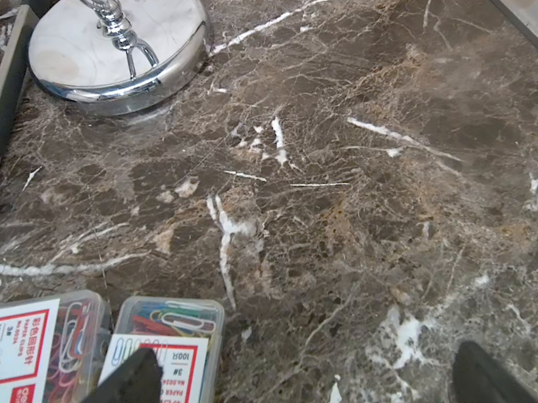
Before approaching the stand at (120, 36), how far must I move horizontally and vertically to be lined up? left: 15.2cm, up: 4.7cm
If we only count the gripper's forward direction, how far is the stand at (120, 36) from the fingertips? about 23.2cm
